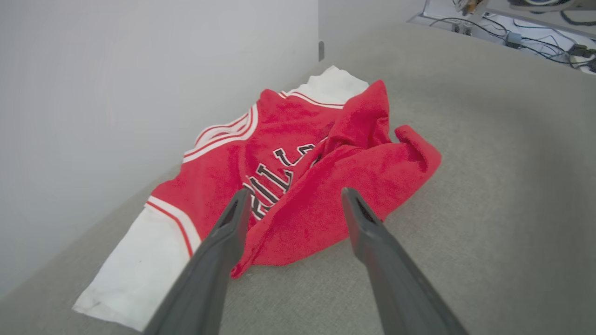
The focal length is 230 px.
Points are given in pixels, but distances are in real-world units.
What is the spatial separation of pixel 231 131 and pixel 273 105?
7.7 centimetres

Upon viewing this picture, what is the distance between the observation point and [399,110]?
1.152 ft

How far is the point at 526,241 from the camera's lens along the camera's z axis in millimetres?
229

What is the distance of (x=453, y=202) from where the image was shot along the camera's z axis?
0.25 m

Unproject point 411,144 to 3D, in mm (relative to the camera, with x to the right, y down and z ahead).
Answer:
(123, -16, 243)

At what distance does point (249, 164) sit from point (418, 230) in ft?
0.69

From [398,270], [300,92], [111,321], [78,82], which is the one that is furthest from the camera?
[300,92]

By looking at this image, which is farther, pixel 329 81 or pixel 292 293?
pixel 329 81

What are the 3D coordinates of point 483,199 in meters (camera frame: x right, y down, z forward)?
(0.214, 0.045, 0.255)

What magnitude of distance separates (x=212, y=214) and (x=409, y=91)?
1.187 ft

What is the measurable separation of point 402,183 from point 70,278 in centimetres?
35.6

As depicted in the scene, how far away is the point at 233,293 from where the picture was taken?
20.6cm

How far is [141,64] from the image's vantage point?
0.33 meters

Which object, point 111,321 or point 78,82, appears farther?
point 78,82

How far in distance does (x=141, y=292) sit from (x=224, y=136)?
0.677 ft

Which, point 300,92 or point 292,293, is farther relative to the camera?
point 300,92

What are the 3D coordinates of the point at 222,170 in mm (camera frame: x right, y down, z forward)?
(-93, 14, 292)

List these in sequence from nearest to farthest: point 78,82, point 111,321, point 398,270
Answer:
1. point 398,270
2. point 111,321
3. point 78,82

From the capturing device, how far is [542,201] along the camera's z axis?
25.7 cm

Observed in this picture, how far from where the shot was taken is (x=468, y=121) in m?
0.33

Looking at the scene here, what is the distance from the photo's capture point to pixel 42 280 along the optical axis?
230 mm

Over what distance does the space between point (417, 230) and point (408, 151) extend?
0.08 metres

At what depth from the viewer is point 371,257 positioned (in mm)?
74
